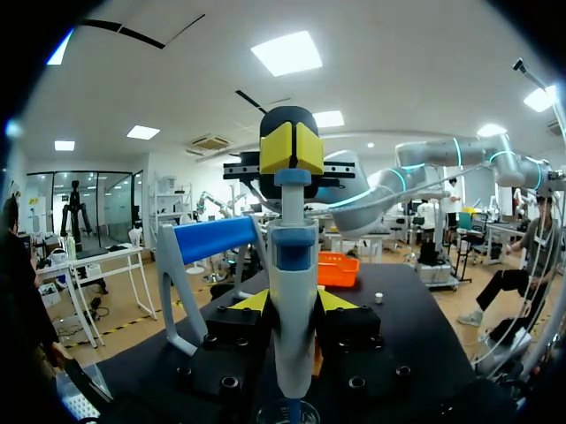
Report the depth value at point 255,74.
170.1 centimetres
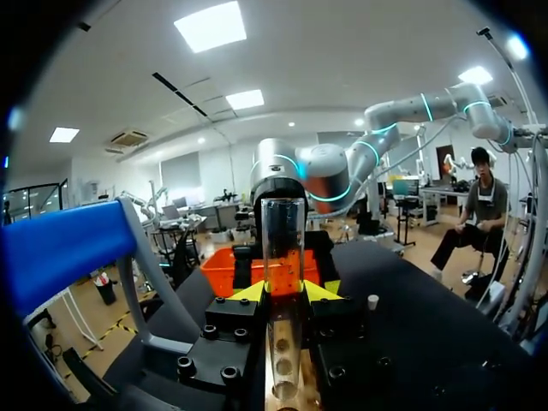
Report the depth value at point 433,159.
363.8 centimetres
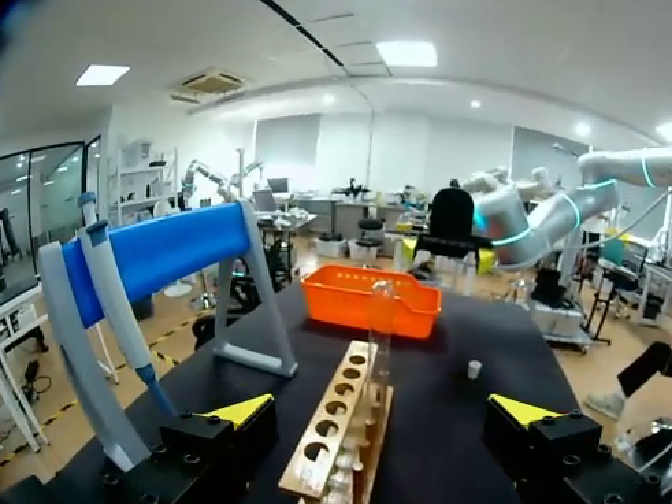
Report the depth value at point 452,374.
43.0 centimetres
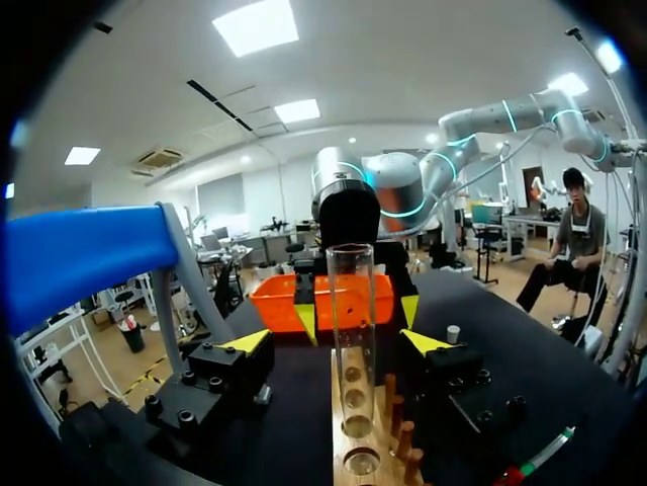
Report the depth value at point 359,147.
459.5 centimetres
